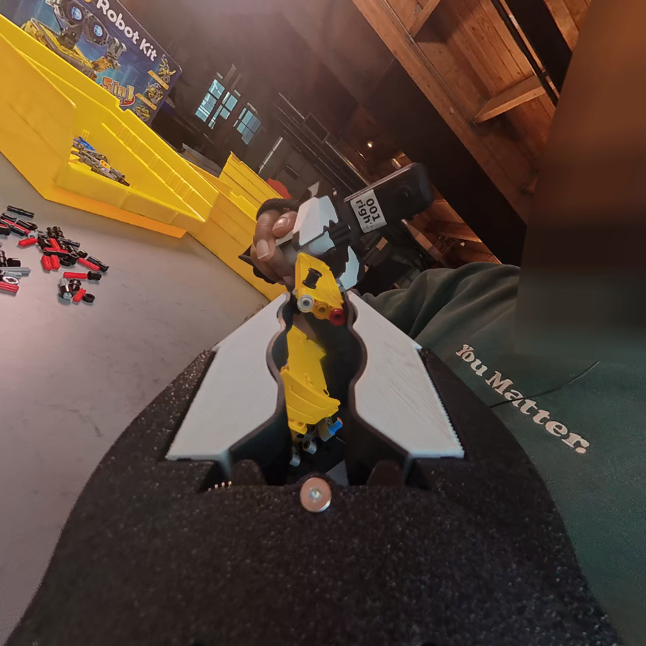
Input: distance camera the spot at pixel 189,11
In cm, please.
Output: Somewhere near 339.9 cm.
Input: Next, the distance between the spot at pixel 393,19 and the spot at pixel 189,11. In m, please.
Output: approx 2.544 m
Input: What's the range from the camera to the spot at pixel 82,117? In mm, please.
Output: That's 466 mm.
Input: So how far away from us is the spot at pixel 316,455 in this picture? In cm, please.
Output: Looks like 19.0 cm.
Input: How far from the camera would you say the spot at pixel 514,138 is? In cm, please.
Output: Close to 358.0 cm.
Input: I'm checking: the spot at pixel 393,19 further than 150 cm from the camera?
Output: Yes.
